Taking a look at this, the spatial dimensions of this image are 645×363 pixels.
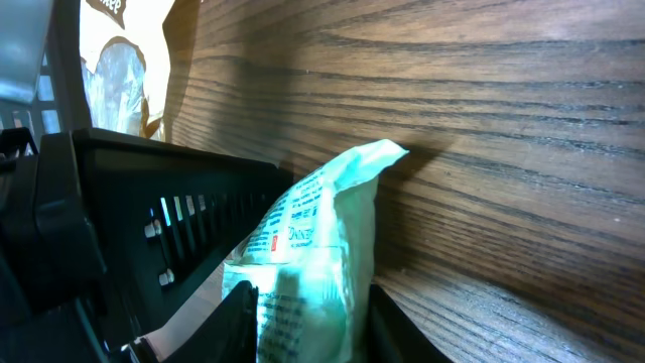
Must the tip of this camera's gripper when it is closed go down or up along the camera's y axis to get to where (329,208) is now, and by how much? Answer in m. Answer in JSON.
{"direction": "up", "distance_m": 0.027}

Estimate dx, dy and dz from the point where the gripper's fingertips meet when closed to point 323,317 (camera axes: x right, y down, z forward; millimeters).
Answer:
(1, -1, -14)

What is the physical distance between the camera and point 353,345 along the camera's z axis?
0.078m

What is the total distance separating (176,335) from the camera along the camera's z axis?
34.2 centimetres

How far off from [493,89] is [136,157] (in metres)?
0.109

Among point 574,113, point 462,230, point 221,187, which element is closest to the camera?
point 574,113

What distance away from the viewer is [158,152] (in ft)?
0.376

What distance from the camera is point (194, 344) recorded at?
6.1 cm

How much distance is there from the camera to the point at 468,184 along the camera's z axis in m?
0.094

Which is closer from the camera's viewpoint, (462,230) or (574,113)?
(574,113)

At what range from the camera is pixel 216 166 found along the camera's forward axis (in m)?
0.125

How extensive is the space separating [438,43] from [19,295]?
0.399 feet

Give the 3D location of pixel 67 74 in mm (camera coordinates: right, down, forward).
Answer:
(-283, -118, 362)

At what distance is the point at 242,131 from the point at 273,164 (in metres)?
0.037

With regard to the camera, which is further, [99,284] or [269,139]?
[269,139]

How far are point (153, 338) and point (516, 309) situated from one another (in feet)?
1.522

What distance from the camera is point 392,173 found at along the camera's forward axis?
0.113 m

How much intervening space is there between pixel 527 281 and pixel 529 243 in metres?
0.011

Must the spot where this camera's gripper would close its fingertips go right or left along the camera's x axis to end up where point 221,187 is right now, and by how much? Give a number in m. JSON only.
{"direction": "left", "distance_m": 0.038}

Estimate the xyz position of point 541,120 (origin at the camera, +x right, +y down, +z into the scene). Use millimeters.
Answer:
(54, -14, 79)

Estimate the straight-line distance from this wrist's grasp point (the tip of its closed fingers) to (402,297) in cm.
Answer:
4.0

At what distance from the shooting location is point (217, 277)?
23.7 centimetres

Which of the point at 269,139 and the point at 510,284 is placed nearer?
the point at 510,284

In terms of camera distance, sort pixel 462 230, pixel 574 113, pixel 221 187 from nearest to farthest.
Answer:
1. pixel 574 113
2. pixel 462 230
3. pixel 221 187

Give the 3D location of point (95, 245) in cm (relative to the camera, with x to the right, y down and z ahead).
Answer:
(-5.5, 1.6, 7.9)

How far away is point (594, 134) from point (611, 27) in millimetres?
22

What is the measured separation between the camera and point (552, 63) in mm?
75
